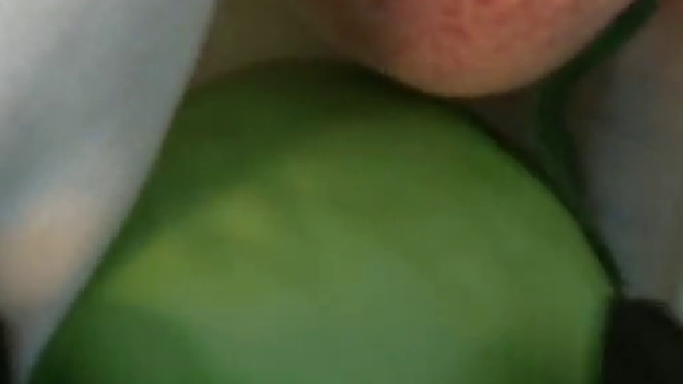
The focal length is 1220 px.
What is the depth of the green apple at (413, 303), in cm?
11.5
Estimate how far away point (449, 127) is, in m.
0.123
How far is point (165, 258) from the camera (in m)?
0.106
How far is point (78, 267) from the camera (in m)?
0.102
